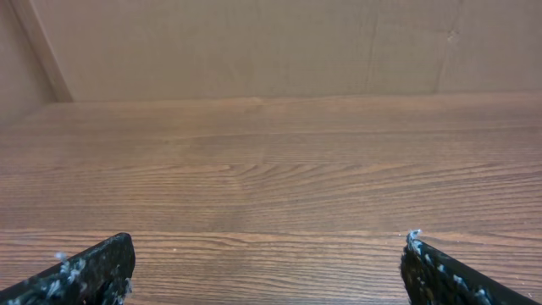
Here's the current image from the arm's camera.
Query: How much farther than the surface at (285, 201) is the surface at (117, 178) from the camera, in centimeters? Number only.
Result: 5.5
Query: Find the real distance, not the image one, between the surface at (85, 126) and the surface at (285, 201). Give it in centimeters. Number only.
Result: 44.7
Query: Please tell me the depth of the surface at (47, 213) as seen from the camera. Give it in centimeters. Number only.
Result: 33.8
Query: Let me check the distance from the surface at (117, 178) to the surface at (82, 235). Give it in centimeters. Number only.
Result: 10.3
